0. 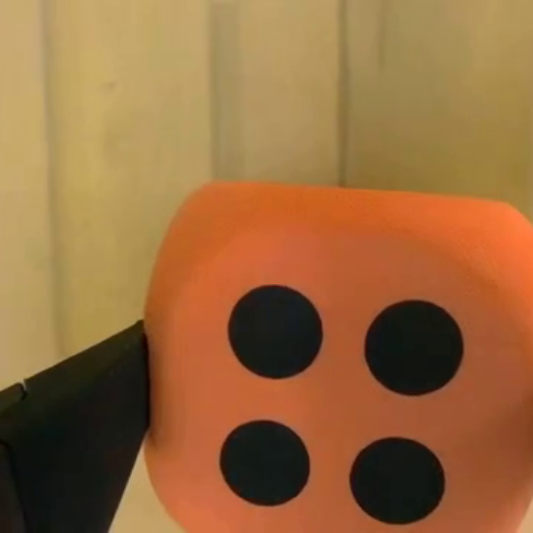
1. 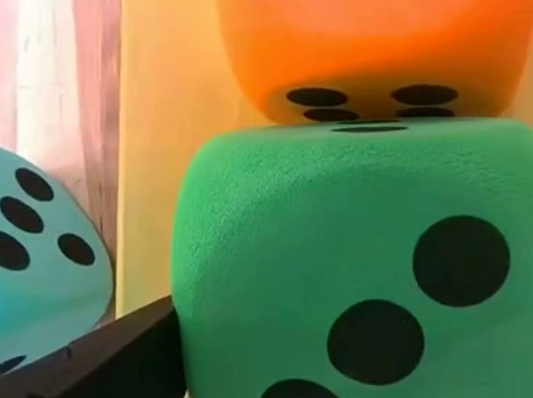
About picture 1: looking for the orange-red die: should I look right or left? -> right
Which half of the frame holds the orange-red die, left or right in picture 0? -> right
